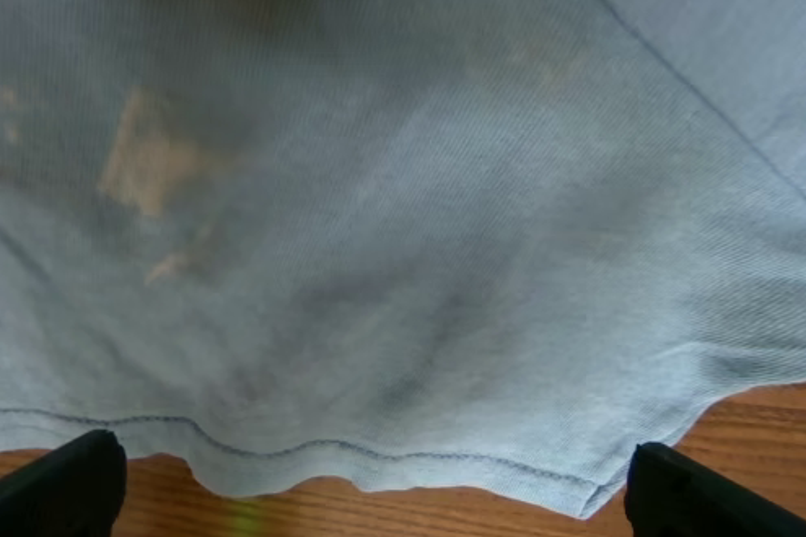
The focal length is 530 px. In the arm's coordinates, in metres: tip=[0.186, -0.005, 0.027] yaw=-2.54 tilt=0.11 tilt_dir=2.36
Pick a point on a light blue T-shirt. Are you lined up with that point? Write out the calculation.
Light blue T-shirt: pixel (389, 235)
Spot straight below the gripper: (371, 320)
Offset right in the image ≈ 0.003 m
Offset up in the image ≈ 0.024 m
Image right, in the arm's axes = (cos(yaw), sin(yaw)) = (cos(-2.54), sin(-2.54)) = (-0.824, -0.566)
Image up, in the arm's axes = (-sin(yaw), cos(yaw)) = (0.566, -0.824)
Move = offset right * image right + offset up * image up = 0.003 * (-0.824, -0.566) + 0.024 * (0.566, -0.824) = (0.011, -0.021) m
New position = tip + move = (0.186, -0.005) + (0.011, -0.021) = (0.197, -0.026) m
Length of the move = sqrt(0.011^2 + (-0.021)^2) = 0.024 m
Lined up (within 0.02 m)? 0.024 >= 0.02, so no
